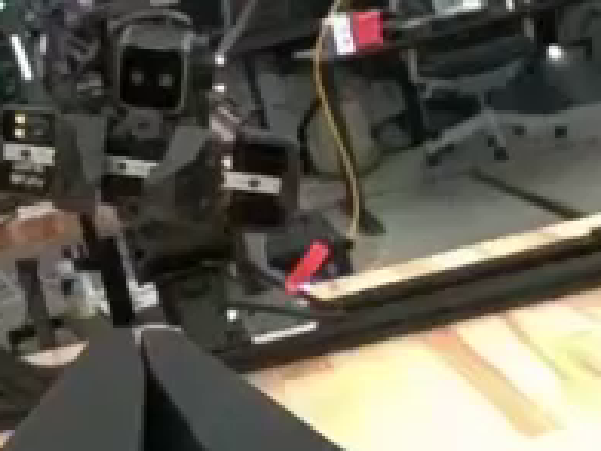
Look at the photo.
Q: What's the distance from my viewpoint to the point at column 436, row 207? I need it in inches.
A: It's 172.3 inches away.
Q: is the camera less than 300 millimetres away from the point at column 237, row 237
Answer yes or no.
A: no
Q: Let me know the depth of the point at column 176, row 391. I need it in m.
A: Looks like 0.088 metres.
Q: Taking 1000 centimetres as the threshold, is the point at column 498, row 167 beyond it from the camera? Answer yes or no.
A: no
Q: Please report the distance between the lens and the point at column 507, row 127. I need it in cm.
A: Close to 475.8 centimetres.
